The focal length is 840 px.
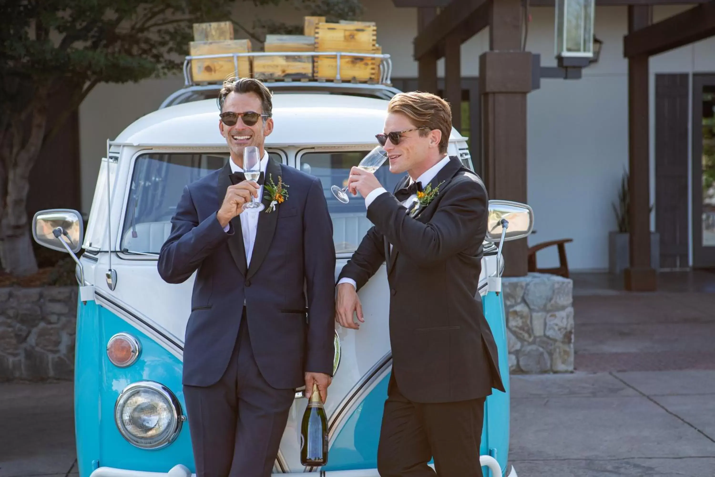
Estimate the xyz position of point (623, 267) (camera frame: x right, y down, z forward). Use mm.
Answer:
(4107, 447, 12906)

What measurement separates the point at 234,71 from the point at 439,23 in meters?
5.55

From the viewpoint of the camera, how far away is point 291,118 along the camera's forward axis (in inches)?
144

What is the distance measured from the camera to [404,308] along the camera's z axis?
293 centimetres

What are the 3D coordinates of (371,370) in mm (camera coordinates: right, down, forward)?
(54, 522, 3301)

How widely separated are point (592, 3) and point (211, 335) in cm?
556

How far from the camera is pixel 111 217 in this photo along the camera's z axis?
11.9 feet

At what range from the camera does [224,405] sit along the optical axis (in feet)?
9.64

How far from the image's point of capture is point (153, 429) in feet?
10.6

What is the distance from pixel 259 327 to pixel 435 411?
0.68 metres

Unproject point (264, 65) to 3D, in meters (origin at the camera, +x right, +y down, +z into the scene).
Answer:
(-0.53, -0.98, 4.75)

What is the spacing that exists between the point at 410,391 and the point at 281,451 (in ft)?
2.08

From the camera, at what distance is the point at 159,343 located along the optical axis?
3.30m

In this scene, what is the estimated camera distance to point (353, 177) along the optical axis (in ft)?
9.37

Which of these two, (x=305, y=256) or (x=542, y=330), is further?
(x=542, y=330)

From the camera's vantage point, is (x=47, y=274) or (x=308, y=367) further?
(x=47, y=274)

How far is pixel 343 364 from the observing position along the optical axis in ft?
10.8

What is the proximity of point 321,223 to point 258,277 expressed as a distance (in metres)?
0.31

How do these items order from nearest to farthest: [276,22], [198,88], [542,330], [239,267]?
1. [239,267]
2. [198,88]
3. [542,330]
4. [276,22]

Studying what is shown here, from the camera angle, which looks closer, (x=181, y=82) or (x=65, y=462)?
(x=65, y=462)

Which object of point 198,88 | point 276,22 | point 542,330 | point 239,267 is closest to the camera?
point 239,267

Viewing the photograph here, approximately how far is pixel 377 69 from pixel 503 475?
2.39m

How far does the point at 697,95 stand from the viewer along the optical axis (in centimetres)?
1309
